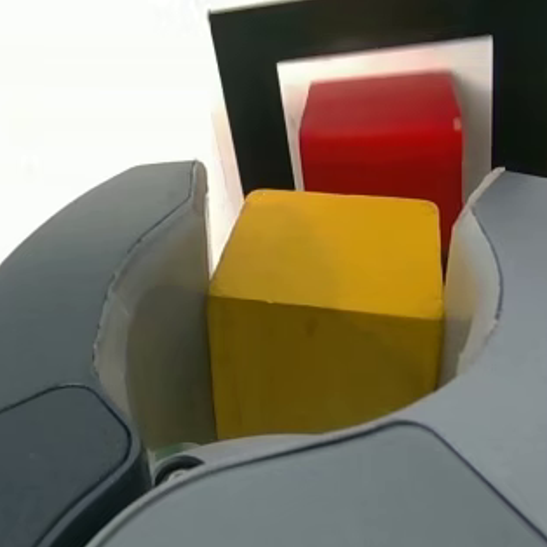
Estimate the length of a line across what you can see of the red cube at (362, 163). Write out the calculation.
True span ≈ 3.9 cm
Edge pixels: (302, 163), (460, 163)
Span in the image = 460 - 302 = 158 px
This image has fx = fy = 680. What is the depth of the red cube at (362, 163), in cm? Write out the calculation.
Depth = focal length * true span / span in the image = 680 * 3.9 / 158 = 16.8 cm
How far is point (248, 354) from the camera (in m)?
0.117
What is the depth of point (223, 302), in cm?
11.4
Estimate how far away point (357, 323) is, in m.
0.109
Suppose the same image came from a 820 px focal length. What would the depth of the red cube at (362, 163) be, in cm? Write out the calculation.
Depth = focal length * true span / span in the image = 820 * 3.9 / 158 = 20.2 cm
